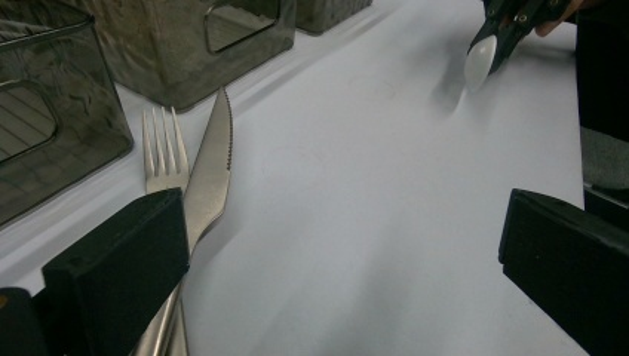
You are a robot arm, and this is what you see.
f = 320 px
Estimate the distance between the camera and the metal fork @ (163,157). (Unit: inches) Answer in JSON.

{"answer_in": 7.7}

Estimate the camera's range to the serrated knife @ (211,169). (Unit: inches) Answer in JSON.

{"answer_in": 6.8}

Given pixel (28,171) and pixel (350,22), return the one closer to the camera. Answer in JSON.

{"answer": "pixel (28,171)"}

